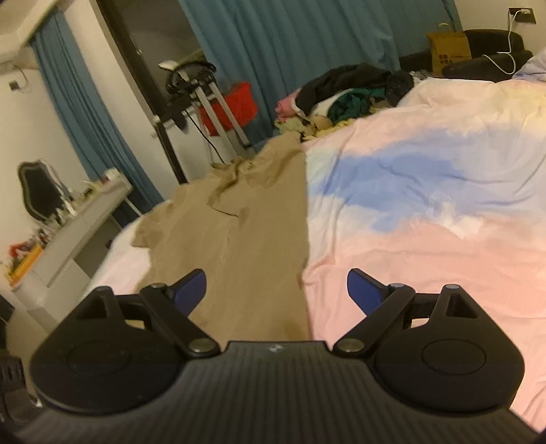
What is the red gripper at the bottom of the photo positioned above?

The gripper is black, not red; it is above the bed.

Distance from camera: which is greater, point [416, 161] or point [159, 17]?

Point [159, 17] is more distant.

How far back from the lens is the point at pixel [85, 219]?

Roughly 1260 millimeters from the viewpoint.

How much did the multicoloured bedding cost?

The photo cannot show its price.

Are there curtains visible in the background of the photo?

Yes, there are.

